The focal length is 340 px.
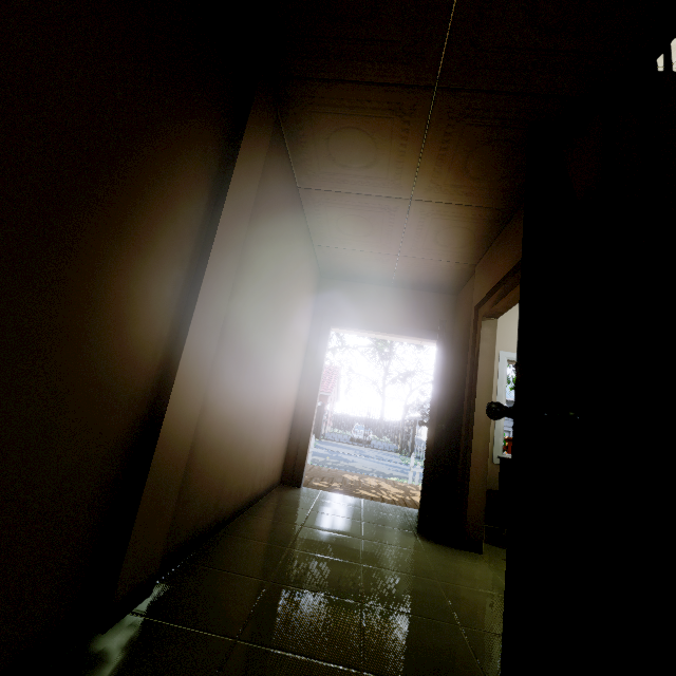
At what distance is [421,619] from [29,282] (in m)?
2.15

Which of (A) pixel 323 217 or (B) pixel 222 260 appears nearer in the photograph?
(B) pixel 222 260

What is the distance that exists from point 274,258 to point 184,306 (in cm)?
124

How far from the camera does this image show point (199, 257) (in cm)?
159

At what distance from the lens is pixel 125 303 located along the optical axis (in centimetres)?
117

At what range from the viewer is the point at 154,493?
4.69ft

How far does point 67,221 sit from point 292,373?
3.06 meters

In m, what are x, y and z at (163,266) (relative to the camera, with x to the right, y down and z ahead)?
(-0.69, -0.28, 1.34)

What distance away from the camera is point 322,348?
4.57 m

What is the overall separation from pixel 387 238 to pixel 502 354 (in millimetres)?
2215

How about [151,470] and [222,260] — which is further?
[222,260]

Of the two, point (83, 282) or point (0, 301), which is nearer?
point (0, 301)

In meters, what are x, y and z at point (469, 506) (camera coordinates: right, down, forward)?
(1.15, 1.48, 2.96)

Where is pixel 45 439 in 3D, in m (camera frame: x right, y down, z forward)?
(-0.82, 0.29, 0.95)

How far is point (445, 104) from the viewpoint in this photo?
2008 millimetres

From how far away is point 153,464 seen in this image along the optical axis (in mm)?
1391

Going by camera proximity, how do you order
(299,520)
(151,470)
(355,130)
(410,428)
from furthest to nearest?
1. (410,428)
2. (299,520)
3. (355,130)
4. (151,470)

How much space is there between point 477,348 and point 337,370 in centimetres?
3182

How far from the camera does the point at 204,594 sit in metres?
1.60

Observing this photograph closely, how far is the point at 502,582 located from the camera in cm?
236

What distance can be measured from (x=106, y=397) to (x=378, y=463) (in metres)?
18.0

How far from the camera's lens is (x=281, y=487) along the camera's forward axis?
402cm

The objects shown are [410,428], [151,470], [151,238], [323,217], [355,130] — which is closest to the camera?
[151,238]
